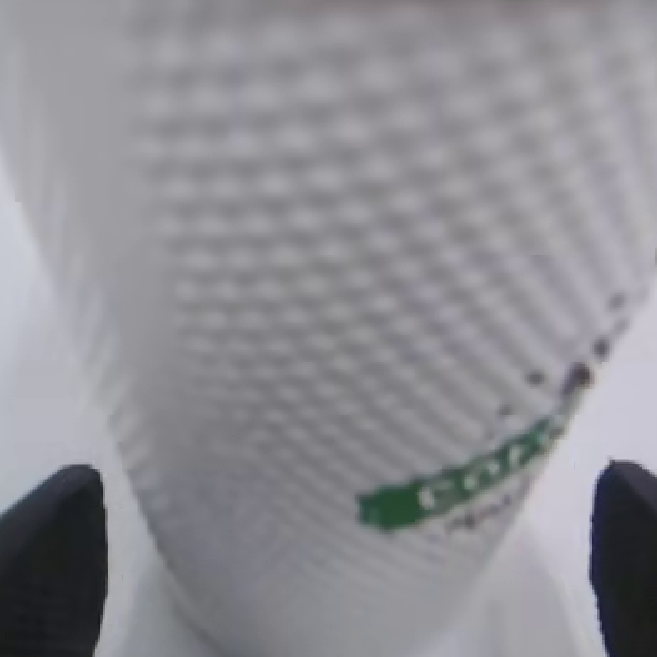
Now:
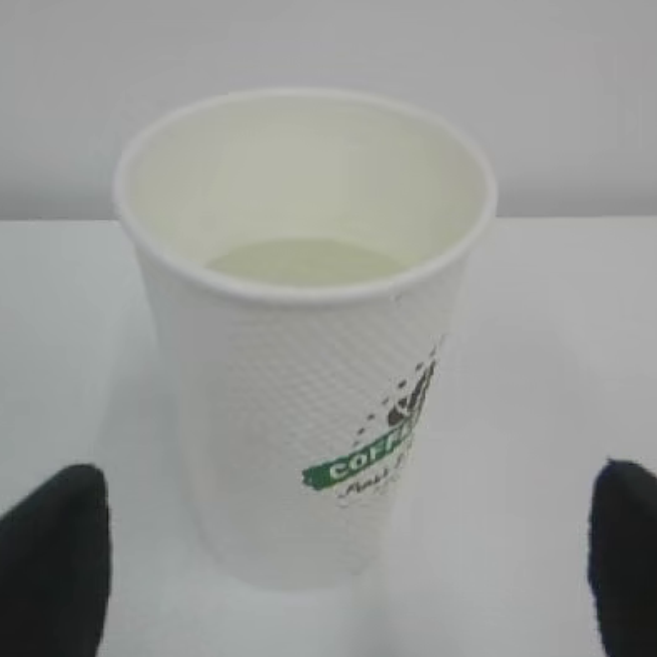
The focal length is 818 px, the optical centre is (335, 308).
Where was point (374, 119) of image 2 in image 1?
out of view
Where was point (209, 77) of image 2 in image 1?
out of view
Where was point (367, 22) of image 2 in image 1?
out of view
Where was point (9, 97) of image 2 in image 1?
out of view
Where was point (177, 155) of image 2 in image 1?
out of view
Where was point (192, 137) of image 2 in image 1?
out of view
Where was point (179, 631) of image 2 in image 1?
out of view
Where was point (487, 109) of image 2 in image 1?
out of view
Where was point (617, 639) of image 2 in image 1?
on the gripper
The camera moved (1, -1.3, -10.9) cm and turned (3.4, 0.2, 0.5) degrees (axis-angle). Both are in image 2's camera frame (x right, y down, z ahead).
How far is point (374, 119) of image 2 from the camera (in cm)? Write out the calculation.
Same point in image 1: out of view, so can't triangulate
Estimated depth ~ 20.9 cm
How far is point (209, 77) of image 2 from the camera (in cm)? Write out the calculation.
Same point in image 1: out of view, so can't triangulate
Estimated depth ~ 35.2 cm
